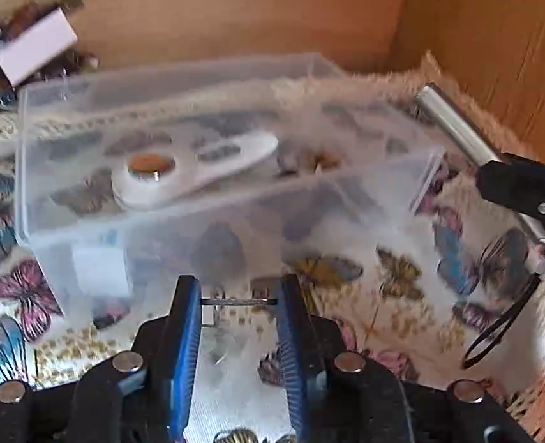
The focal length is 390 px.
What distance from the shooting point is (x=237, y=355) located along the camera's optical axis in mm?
198

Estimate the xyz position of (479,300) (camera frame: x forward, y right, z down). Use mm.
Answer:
(251, 150, 59)

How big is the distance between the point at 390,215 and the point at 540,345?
0.15 m

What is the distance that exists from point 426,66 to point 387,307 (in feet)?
1.15

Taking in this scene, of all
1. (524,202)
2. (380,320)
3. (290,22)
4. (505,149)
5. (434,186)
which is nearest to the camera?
(524,202)

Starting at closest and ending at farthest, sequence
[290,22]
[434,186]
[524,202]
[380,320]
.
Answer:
[524,202] → [380,320] → [434,186] → [290,22]

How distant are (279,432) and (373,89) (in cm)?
39.4

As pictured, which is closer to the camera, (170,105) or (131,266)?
(131,266)

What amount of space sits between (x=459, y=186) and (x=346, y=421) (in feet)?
1.08

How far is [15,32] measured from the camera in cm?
24.5

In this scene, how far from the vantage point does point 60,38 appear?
268 mm

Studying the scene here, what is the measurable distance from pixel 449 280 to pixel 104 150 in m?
0.29

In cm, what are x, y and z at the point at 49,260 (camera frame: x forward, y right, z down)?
(15.4, -9.9, 1.9)

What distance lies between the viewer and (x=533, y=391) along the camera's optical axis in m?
0.19

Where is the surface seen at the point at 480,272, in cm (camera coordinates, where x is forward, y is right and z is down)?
(27.2, 16.1, 4.1)

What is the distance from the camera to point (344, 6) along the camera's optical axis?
1.461ft

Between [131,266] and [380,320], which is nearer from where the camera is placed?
[131,266]

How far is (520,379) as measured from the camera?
20.0 cm

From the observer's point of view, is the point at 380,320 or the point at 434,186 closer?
the point at 380,320

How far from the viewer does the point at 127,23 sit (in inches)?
13.80

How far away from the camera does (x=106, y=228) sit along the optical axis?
0.512ft

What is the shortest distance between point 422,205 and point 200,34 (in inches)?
11.63

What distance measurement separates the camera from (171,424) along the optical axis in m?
0.07
